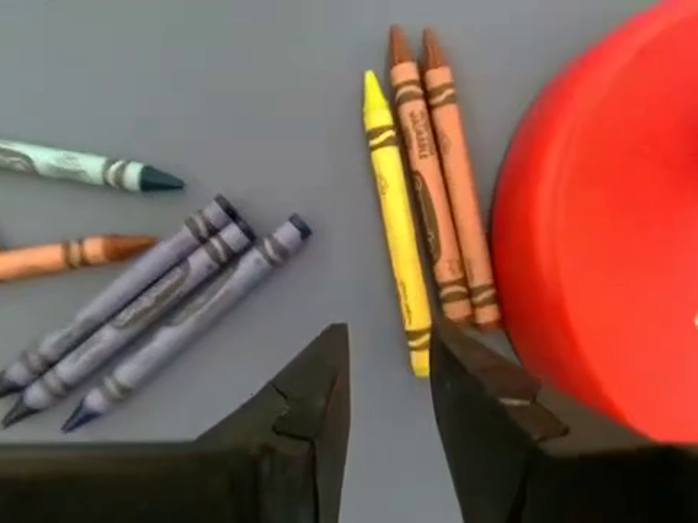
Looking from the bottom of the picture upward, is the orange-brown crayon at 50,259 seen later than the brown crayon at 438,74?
no
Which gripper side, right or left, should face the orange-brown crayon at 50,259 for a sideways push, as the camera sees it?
left
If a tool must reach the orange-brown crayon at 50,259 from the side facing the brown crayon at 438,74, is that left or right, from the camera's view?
right
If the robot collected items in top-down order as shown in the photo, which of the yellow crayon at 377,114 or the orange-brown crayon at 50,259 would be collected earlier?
the yellow crayon
